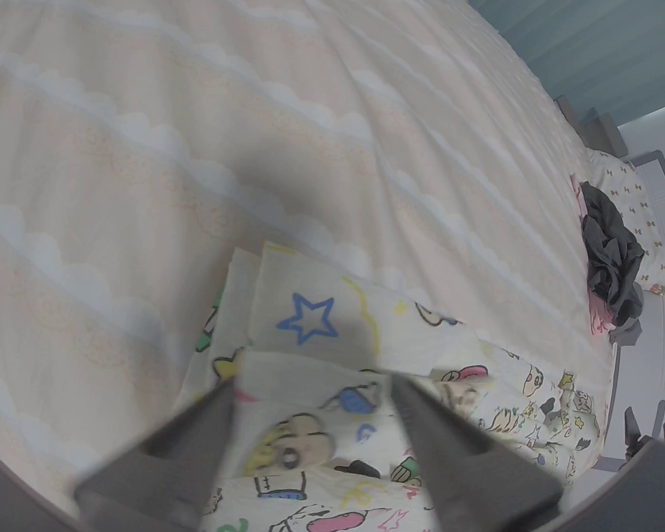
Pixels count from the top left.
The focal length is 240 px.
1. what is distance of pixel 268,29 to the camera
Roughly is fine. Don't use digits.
thirteen centimetres
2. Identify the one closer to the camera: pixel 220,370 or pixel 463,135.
pixel 220,370
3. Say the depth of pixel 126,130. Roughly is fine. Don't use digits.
nine centimetres
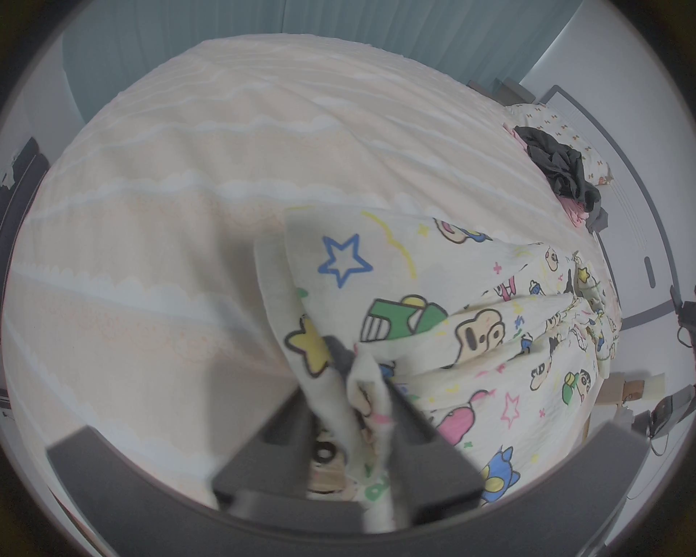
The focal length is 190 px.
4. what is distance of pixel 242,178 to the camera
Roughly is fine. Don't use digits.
ten centimetres
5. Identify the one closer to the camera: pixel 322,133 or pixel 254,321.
pixel 254,321
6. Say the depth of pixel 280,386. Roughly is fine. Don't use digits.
seven centimetres
